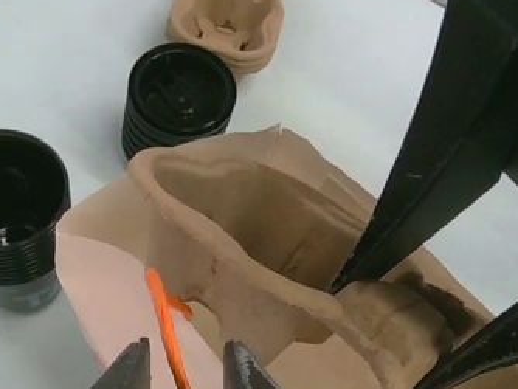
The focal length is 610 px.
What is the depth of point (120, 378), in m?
0.116
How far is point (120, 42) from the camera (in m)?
0.627
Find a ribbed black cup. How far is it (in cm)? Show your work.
Position in the image: (180, 87)
Edges: (125, 107), (233, 77)
Apparent size = √((233 − 125)² + (107 − 77)²) = 112 px
Real size ≈ 9.5 cm
Depth = focal length × real size ÷ apparent size = 610 × 9.5 ÷ 112 = 51.7 cm
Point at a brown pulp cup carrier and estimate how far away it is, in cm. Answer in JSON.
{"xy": [225, 13], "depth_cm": 61.5}
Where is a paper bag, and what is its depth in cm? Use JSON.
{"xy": [245, 219], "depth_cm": 26.3}
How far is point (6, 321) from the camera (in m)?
0.491
